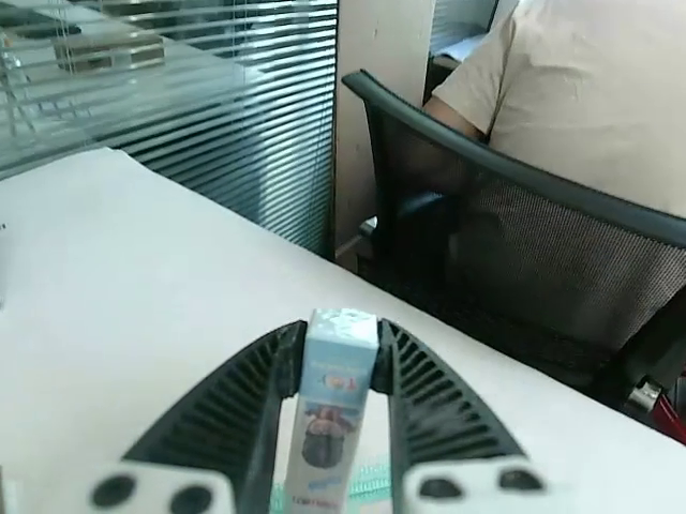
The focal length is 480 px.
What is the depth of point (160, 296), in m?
0.50
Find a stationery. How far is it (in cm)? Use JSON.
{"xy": [333, 428], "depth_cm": 13.6}
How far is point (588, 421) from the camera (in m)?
0.46
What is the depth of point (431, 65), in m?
1.41
